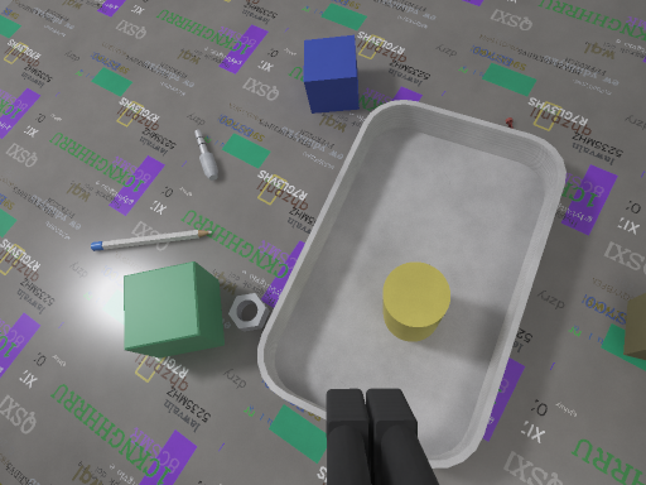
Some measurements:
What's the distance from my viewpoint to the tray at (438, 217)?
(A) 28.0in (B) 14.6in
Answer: (B)
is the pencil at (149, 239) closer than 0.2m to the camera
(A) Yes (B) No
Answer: (B)
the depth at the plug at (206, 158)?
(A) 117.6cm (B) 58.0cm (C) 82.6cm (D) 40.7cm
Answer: (D)
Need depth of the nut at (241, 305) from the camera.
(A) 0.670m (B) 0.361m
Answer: (B)
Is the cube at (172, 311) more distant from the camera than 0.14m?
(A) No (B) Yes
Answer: (B)
